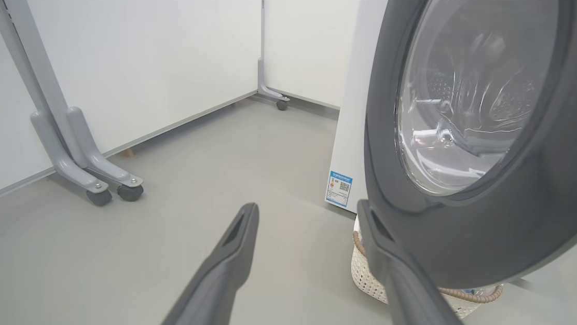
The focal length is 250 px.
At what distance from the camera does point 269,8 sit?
49.77 inches

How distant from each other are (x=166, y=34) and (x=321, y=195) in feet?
2.46

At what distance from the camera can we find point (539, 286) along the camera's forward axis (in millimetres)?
575

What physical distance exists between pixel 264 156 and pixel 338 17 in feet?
2.28

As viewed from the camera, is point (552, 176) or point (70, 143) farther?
point (70, 143)

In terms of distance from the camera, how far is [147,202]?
768mm

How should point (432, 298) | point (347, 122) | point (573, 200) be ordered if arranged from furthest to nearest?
point (347, 122) > point (573, 200) > point (432, 298)

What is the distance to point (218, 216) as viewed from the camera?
0.74 meters

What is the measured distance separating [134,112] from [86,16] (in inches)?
11.34

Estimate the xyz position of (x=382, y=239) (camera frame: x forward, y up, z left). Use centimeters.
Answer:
(8.3, -2.6, -3.2)

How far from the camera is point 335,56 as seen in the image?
3.983 feet

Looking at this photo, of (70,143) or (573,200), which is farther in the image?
(70,143)

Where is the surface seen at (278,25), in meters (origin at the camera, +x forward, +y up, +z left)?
(1.285, 0.673, 0.047)

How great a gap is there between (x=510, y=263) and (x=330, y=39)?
120.5cm

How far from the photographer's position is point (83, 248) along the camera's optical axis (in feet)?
2.02

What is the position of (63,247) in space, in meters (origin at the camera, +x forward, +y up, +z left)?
(0.615, -0.205, 0.547)

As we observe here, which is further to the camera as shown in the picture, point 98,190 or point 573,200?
point 98,190

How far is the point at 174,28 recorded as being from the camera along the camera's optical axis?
910mm

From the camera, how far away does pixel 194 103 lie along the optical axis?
3.588 feet

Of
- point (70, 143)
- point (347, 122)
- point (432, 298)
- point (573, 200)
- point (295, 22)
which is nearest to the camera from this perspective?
point (432, 298)

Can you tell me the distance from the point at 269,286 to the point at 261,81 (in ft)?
3.80

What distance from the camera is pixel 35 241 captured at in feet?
2.04

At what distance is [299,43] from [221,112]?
51.8 centimetres
